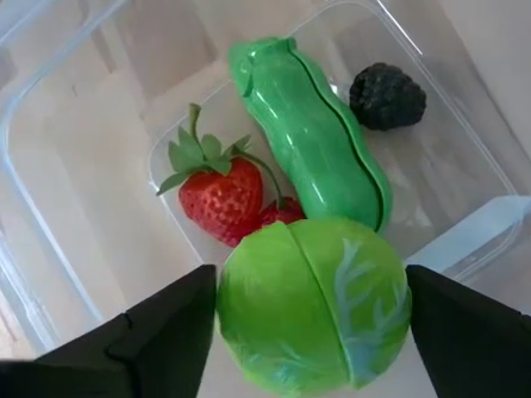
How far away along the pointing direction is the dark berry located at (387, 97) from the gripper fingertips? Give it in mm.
Only counting the approach direction, the dark berry located at (387, 97) is forward of the fingertip plane by 43 millimeters.
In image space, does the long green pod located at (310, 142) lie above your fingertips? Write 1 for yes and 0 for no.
1.
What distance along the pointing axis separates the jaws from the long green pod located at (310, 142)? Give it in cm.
Measured along the approach axis, the fingertips are short of the long green pod located at (310, 142) by 3.3 centimeters.
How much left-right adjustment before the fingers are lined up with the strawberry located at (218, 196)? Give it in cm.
Seen from the wrist camera, the strawberry located at (218, 196) is offset from the fingertips by 3.3 centimeters left.
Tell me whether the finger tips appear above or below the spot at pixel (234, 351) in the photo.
The finger tips appear above the spot at pixel (234, 351) in the photo.
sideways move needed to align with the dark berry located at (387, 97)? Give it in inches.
Measured left/right from the fingertips, the dark berry located at (387, 97) sits 1.0 inches right.
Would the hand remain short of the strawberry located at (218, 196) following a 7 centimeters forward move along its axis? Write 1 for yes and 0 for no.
0
